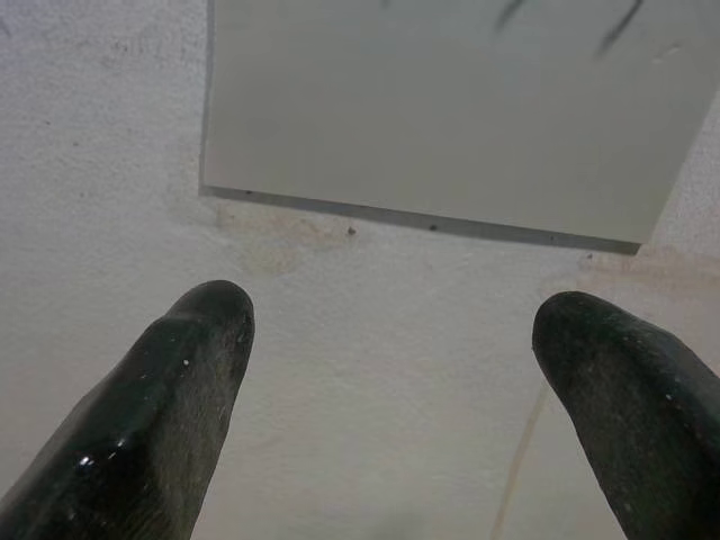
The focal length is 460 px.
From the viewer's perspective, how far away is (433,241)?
300 millimetres

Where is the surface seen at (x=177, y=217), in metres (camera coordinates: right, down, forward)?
(-0.112, -0.031, 0.274)

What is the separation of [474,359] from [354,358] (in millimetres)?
92

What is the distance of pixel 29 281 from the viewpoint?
280mm

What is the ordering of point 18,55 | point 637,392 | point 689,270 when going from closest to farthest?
point 637,392 < point 18,55 < point 689,270

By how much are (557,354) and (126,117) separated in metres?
0.249

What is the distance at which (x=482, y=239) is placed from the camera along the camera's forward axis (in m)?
0.304

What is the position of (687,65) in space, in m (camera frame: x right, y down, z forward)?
(0.191, -0.120, 0.269)

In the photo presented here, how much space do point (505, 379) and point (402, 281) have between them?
12.7cm

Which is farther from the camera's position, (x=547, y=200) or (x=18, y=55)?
(x=547, y=200)

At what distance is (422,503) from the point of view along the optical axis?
0.413 metres

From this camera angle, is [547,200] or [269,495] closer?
[547,200]

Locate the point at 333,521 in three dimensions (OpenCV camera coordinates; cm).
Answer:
(-2.7, 22.7, 40.9)

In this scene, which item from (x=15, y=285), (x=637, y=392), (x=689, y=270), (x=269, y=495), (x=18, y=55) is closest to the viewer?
(x=637, y=392)

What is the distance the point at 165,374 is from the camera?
6.4cm

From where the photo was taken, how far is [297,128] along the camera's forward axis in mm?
259

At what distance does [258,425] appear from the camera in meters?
0.350

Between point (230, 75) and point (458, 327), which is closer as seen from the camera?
point (230, 75)

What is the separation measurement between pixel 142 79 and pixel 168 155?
4.1cm

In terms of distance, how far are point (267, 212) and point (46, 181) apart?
123 mm

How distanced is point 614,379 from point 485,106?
222mm

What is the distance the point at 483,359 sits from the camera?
1.146ft

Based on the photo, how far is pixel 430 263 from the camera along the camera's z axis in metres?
0.308
